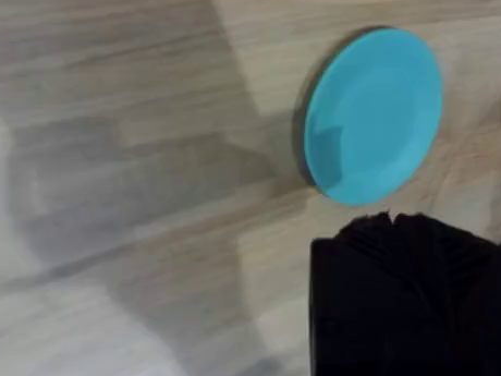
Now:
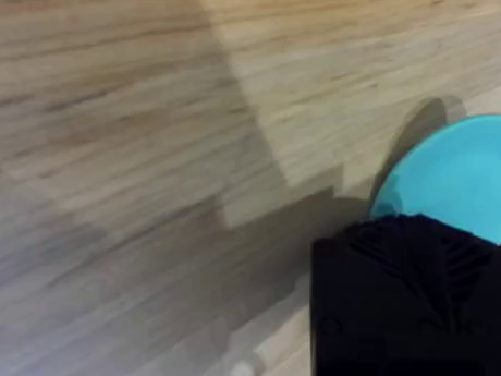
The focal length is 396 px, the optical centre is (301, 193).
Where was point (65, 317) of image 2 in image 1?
[77, 95]
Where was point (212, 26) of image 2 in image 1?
out of view
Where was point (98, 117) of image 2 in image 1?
out of view
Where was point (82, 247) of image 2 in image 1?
[87, 48]
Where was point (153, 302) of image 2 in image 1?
[136, 109]
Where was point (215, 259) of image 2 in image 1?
[184, 93]
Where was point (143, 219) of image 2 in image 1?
[128, 41]
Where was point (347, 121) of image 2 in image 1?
[298, 10]
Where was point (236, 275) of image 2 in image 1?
[203, 114]
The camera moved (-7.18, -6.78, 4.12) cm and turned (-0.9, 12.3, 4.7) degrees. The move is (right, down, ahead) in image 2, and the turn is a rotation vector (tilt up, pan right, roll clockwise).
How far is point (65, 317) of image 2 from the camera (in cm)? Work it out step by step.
Same point in image 1: (77, 95)
Lens distortion: small
Without the rotation = (77, 95) rotated by (0.9, -12.3, -4.7) degrees = (-64, 97)
Shift in y = 97 − 317 = -220 px
Pixels from centre = 97 − 193 = -96 px
Depth = (focal length × move down − pixels from centre × move ahead) / shift = (396 × (-6.78) − (-96) × 4.12) / (-220) = (-2684.88 − (-395.52)) / (-220) = -2289.36 / (-220) = 10.4 cm
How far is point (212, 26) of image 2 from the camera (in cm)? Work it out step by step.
Same point in image 1: out of view, so can't triangulate
Depth by eye ≈ 10.3 cm
